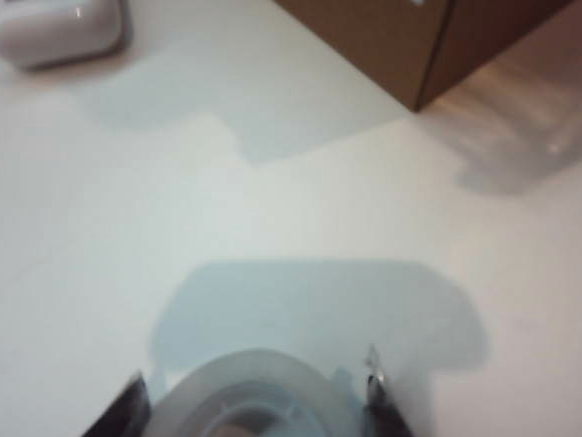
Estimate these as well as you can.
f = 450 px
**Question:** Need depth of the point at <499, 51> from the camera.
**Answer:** 166 mm

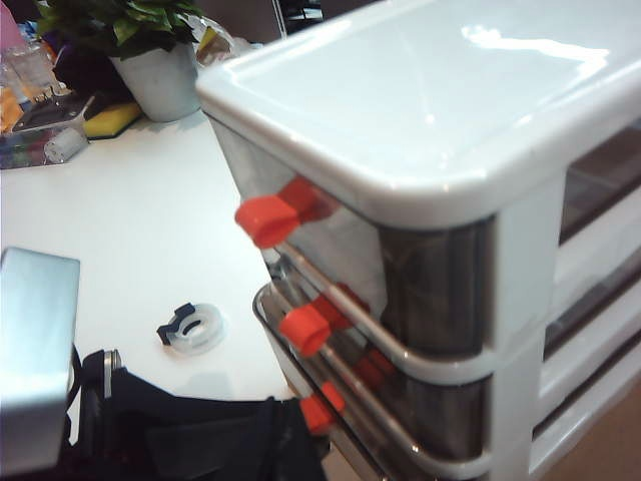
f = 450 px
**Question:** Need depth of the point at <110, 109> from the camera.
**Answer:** 949 mm

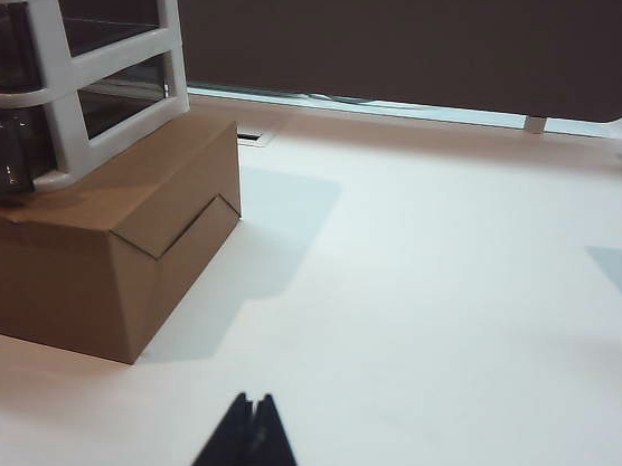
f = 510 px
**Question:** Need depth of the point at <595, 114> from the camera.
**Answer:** 610 mm

